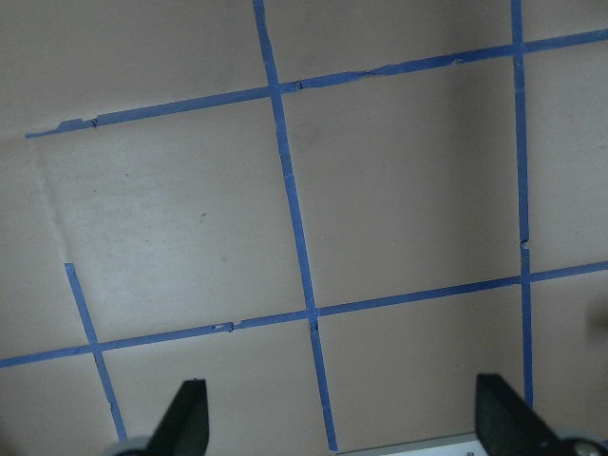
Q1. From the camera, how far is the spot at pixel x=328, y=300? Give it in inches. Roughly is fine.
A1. 19 in.

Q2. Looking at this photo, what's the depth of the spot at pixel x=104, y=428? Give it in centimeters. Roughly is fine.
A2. 52 cm.

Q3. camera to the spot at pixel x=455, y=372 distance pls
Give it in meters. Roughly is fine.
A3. 0.52 m.

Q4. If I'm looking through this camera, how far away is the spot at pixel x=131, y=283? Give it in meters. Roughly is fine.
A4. 0.48 m.

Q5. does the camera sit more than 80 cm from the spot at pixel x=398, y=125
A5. Nope.

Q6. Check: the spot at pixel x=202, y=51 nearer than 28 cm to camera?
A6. Nope.

